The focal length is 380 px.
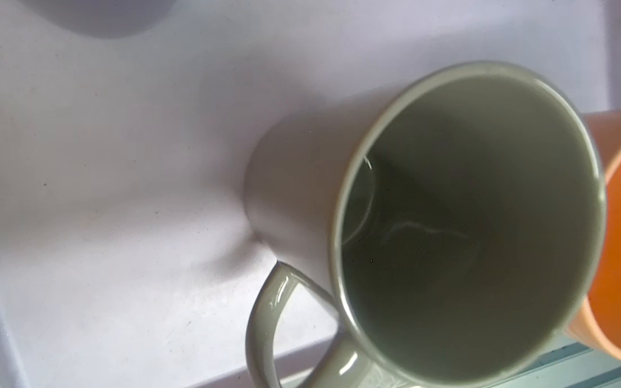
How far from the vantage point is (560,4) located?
0.838ft

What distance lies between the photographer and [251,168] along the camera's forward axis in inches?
7.36

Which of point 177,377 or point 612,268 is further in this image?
point 612,268

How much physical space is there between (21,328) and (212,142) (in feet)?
0.42

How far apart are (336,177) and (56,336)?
0.550 feet

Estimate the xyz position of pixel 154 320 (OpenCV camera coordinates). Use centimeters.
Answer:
(-8.3, 6.3, 18.6)

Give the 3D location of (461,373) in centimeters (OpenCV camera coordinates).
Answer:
(4.0, 4.6, 11.2)

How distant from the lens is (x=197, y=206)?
0.19 meters

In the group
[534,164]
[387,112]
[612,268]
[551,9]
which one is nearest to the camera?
[387,112]

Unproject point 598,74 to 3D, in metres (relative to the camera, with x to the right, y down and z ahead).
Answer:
(0.172, -0.068, 0.272)

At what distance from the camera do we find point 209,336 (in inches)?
7.81

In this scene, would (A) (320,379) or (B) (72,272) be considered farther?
(B) (72,272)

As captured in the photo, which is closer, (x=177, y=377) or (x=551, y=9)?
(x=177, y=377)

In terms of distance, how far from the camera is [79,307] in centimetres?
17.1

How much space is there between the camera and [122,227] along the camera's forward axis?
17.6cm

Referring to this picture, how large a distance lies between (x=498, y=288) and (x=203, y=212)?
0.13 meters

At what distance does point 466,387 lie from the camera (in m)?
0.11

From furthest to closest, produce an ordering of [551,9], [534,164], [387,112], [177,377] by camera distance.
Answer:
1. [551,9]
2. [177,377]
3. [534,164]
4. [387,112]

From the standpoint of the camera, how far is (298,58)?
7.89 inches

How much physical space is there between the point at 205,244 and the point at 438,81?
5.38 inches

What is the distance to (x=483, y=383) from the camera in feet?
0.37

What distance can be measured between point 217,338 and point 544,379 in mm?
235

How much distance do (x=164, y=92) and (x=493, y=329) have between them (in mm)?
160
